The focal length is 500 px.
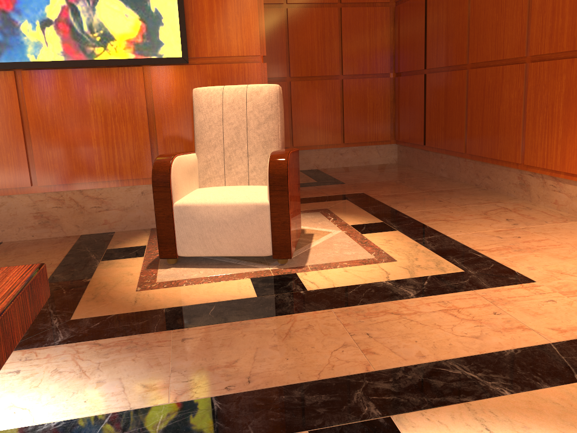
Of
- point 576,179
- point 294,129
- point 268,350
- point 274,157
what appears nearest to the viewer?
point 268,350

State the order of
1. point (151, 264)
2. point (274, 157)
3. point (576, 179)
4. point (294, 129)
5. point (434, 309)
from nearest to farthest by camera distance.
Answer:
point (434, 309), point (274, 157), point (151, 264), point (576, 179), point (294, 129)

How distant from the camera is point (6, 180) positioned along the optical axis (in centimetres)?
329

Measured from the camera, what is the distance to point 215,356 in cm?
176

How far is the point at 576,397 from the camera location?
1442 mm

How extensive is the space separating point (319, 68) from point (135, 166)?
301 cm

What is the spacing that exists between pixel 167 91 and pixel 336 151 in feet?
9.88

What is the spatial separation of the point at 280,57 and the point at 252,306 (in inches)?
160

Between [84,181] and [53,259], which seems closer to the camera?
[53,259]

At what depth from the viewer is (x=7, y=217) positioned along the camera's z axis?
11.1ft

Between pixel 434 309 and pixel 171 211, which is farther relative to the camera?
pixel 171 211

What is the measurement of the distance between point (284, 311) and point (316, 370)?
0.48 meters

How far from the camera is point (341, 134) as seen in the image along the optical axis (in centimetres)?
600

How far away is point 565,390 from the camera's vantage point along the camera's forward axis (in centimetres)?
148

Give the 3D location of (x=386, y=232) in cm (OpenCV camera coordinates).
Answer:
(63, 23, 321)

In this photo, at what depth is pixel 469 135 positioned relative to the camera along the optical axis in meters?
4.52

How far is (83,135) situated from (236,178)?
3.79 ft

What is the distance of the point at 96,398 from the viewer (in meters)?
1.55

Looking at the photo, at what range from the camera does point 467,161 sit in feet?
15.3

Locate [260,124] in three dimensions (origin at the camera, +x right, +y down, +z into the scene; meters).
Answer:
(-0.17, -0.43, 2.96)

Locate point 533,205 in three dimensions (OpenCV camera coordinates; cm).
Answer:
(183, 7, 374)

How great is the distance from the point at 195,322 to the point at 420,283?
3.45 feet

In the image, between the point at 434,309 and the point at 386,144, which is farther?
the point at 386,144
